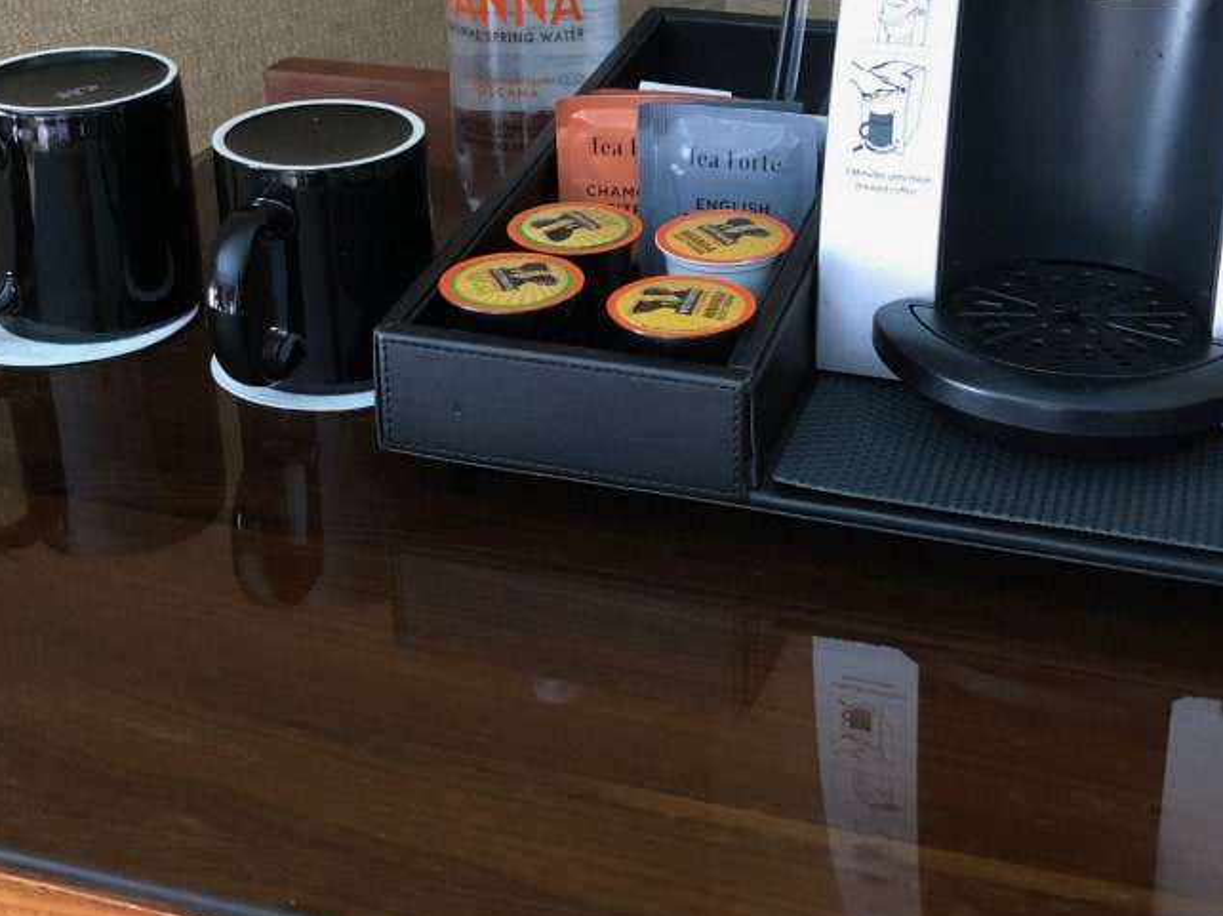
Say how far point (1063, 202) is from the coffee maker drip tray at pixel (1069, 358).

2.9 inches

What depth does the camera see the coffee maker drip tray at pixel (1069, 358) at?

31.7 inches

What is the true 3D distance from the textured tray mat at pixel (1090, 494) to point (1195, 675)?

2.7 inches

What's the camera's distance to the black ceramic mug at pixel (313, 240)?

34.2 inches

What's the distance to the textured tray mat at pixel (1090, 494) from the camera position?

31.1 inches

how far away is point (1063, 202) from the camera in this shot

33.9 inches

